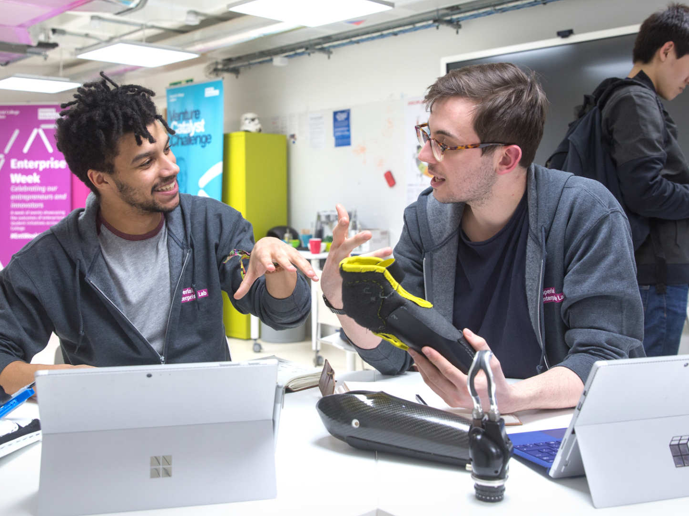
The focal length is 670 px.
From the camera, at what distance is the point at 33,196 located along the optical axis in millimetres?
7012

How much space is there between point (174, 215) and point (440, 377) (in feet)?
3.16

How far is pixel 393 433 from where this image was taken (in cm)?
109

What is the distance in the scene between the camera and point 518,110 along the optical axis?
63.5 inches

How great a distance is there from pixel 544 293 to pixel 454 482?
69 centimetres

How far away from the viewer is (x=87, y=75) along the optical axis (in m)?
7.51

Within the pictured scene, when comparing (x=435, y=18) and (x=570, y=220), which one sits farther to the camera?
(x=435, y=18)

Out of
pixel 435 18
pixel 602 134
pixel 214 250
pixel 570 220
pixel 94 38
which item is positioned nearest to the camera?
pixel 570 220

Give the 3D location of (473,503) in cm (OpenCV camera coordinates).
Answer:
(18, 34, 95)

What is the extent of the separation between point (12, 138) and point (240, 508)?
7.18 meters

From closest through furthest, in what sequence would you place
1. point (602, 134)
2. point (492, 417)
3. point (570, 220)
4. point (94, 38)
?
point (492, 417) < point (570, 220) < point (602, 134) < point (94, 38)

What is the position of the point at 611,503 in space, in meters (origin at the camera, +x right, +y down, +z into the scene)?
(0.37, 0.34, 0.95)

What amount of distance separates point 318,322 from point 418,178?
70.8 inches

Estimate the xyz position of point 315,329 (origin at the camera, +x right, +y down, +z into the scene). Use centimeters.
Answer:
(-19, 47, 442)

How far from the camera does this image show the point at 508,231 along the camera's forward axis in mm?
1681

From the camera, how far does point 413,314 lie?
3.95ft

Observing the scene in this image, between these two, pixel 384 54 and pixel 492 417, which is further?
pixel 384 54

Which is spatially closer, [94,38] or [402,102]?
[402,102]

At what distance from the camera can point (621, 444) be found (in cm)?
100

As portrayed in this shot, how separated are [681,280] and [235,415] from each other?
1.85 metres

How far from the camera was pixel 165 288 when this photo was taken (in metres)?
1.81

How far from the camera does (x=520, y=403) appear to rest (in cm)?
125

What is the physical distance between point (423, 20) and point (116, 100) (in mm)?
3868
